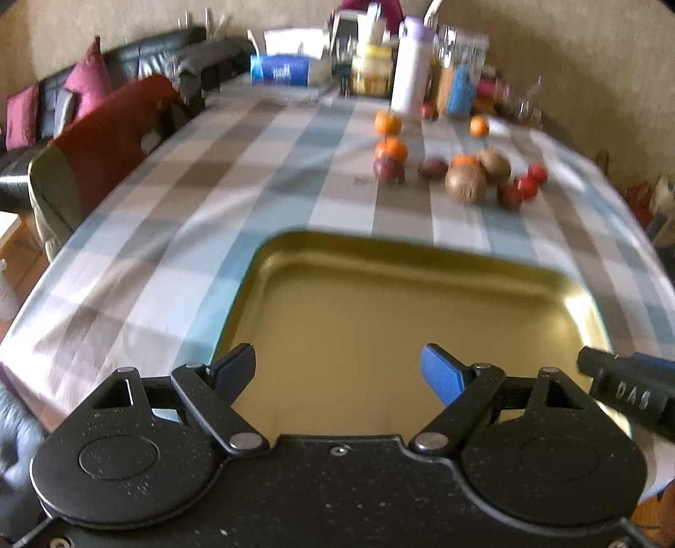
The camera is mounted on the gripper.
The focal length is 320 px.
point (200, 291) depth value (metres): 0.251
camera depth of point (521, 34) (metres): 1.065
point (452, 189) depth from viewpoint (metres): 0.338
depth at point (327, 134) (metres): 0.455
true distance point (452, 189) to point (280, 531) (metres): 0.360
dist point (187, 286) to point (200, 291) (metres): 0.015
